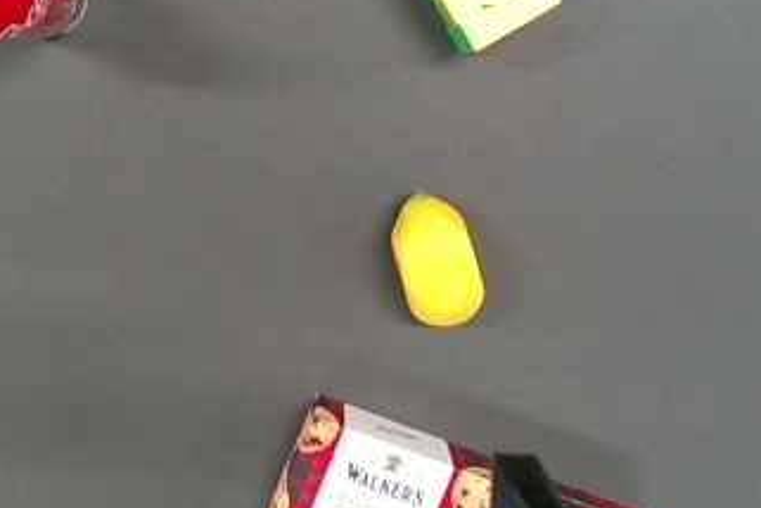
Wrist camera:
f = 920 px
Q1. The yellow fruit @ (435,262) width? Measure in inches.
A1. 2 in

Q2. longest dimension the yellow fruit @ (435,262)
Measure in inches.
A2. 3 in

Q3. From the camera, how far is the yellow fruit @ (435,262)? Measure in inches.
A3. 21 in

